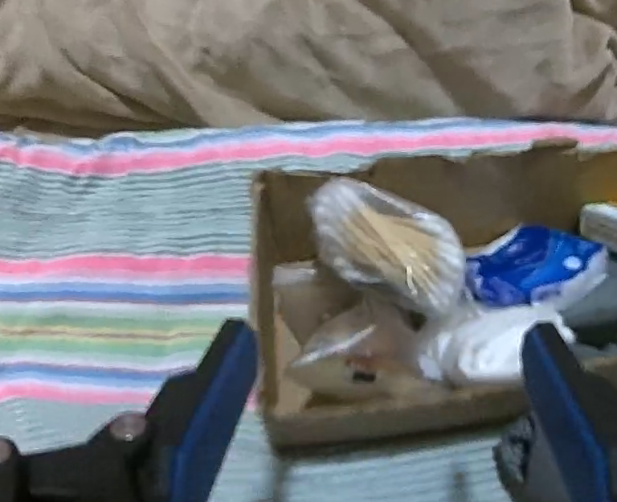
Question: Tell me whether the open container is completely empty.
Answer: No, it has several items inside it.

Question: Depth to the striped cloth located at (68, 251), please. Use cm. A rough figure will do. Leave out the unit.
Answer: 29

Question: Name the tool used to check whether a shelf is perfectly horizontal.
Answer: A spirit level

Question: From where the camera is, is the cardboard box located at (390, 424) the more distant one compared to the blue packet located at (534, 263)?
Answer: no

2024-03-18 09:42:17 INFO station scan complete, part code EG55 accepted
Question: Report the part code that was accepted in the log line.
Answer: EG55

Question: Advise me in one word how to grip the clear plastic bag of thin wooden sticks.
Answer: Gently

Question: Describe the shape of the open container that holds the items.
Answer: It is rectangular.

